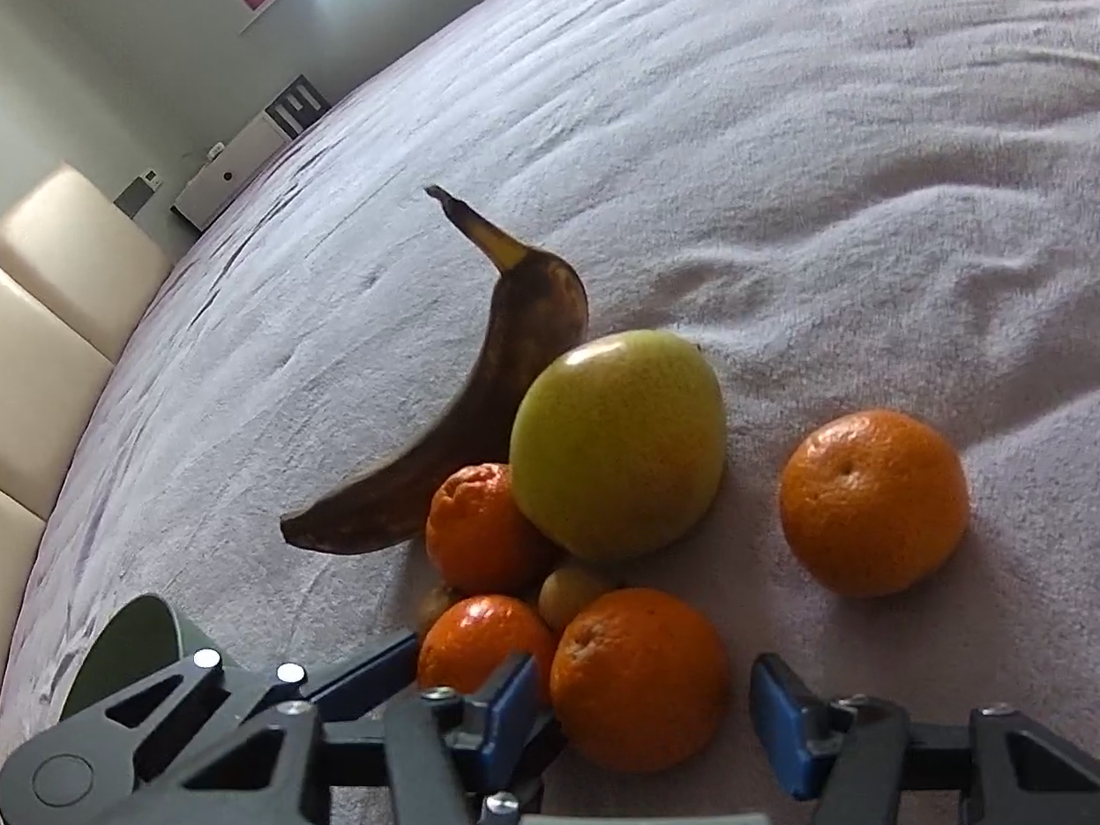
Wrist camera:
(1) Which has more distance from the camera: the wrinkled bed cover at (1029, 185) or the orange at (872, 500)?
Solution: wrinkled bed cover
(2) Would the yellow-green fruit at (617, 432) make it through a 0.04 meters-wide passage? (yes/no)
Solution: no
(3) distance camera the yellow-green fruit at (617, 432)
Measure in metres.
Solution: 0.171
